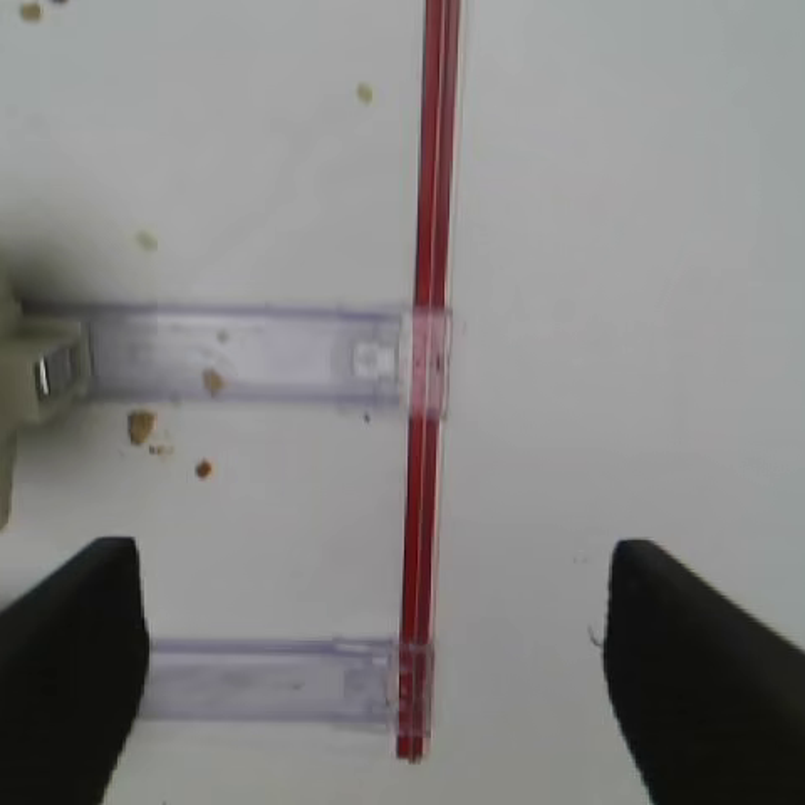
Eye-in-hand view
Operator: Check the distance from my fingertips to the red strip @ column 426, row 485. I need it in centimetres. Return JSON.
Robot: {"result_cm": 16.6}
